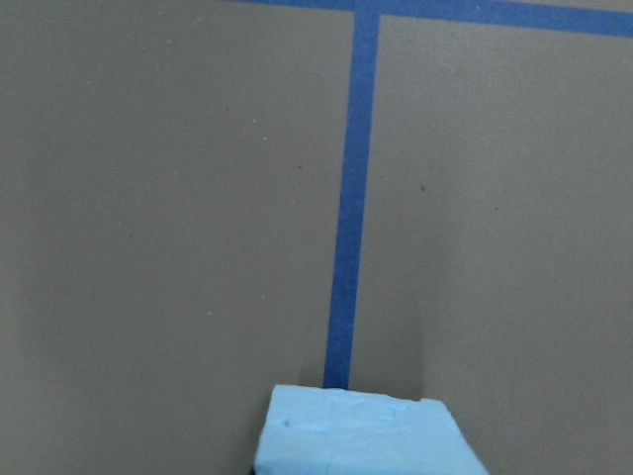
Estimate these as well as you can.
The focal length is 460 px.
Determine whether the spot at column 309, row 378 is positioned at a distance of less than 0.082 metres from the camera.
nope
What's the range from the camera to the spot at column 616, row 392, in metres? No need to be exact.
0.18 metres
How far away from the viewer does the spot at column 273, row 169 sit, in metres? No need to be exact.
0.18 metres
